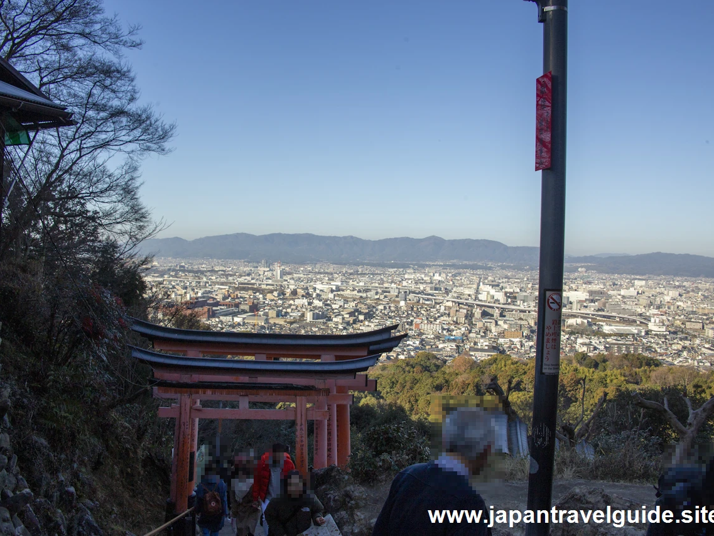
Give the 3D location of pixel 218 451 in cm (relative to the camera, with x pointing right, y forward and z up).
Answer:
(-178, 642, -236)

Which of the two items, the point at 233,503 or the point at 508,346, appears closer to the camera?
the point at 233,503

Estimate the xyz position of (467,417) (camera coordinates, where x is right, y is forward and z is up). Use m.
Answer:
(0.48, 2.24, -0.66)

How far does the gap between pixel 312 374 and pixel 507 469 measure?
3.20 m

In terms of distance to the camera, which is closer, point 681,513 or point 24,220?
point 681,513

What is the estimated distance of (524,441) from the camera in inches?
353

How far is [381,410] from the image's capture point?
19.7 m

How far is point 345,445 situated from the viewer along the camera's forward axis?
8.70 metres

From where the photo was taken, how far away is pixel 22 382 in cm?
822

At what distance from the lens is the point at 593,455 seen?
27.4ft

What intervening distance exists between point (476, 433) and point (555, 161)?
2400 mm

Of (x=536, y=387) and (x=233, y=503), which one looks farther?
(x=233, y=503)

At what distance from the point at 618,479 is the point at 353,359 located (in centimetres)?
422

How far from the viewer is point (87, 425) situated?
9.27 metres

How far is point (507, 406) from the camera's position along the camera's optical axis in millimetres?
8556

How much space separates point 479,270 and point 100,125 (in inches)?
1561

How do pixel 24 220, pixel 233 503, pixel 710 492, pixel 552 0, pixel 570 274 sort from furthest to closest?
pixel 570 274, pixel 24 220, pixel 233 503, pixel 552 0, pixel 710 492

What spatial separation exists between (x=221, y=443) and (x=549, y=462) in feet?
14.3

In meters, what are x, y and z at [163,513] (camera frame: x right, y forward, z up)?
(-3.74, 9.60, -4.74)

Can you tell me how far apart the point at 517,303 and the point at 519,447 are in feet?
78.8

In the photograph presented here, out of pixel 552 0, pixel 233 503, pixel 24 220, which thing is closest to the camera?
pixel 552 0

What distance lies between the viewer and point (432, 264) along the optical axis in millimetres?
53950

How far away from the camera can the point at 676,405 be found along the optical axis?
623 inches
